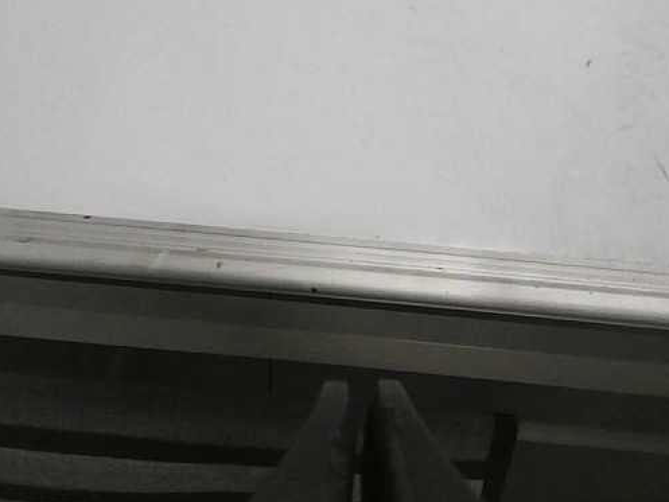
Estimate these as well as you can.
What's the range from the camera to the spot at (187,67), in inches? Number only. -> 9.0
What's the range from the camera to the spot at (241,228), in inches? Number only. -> 9.1
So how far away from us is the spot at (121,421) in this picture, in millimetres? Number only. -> 303
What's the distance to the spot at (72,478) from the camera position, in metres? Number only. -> 0.342
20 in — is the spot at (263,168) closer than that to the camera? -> Yes.
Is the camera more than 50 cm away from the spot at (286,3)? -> No.
